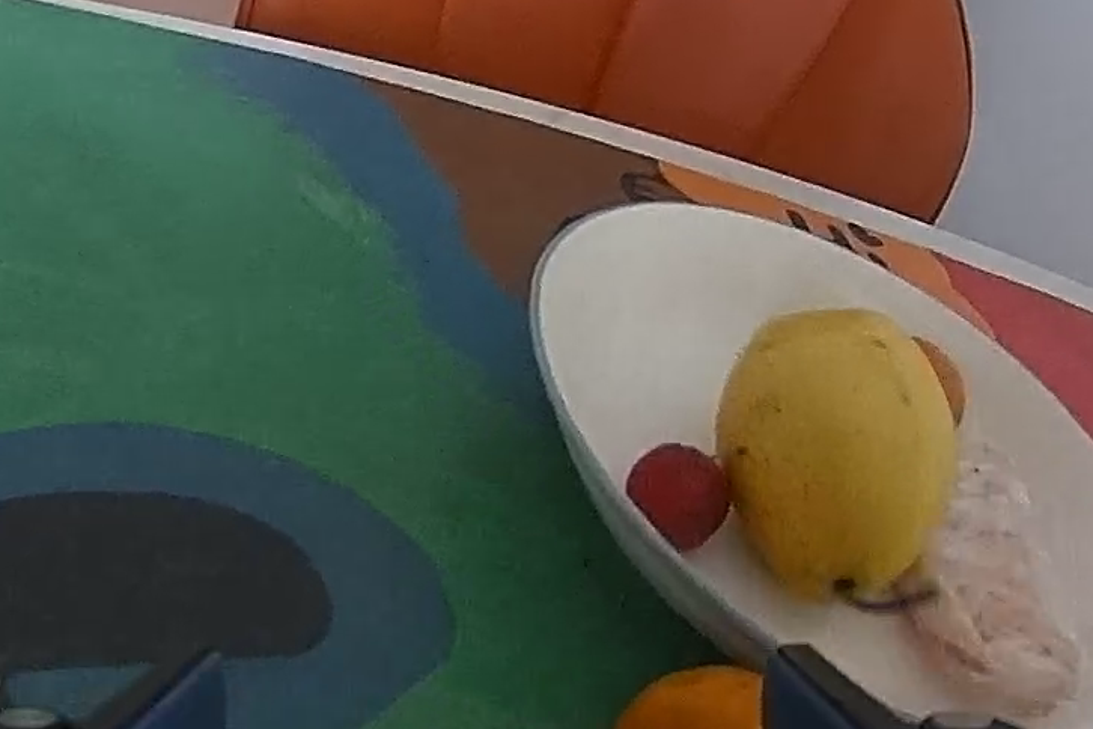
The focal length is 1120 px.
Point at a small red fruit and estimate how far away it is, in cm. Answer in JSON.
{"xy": [679, 491], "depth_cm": 25.9}
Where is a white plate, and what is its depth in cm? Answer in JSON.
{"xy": [1071, 436], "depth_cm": 33.0}
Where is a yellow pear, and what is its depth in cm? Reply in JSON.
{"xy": [830, 451], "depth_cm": 25.0}
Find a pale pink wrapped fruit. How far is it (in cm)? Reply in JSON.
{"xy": [995, 586], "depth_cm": 25.7}
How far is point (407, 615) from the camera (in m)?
0.23
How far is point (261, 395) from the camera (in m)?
0.27
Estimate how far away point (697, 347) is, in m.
0.33
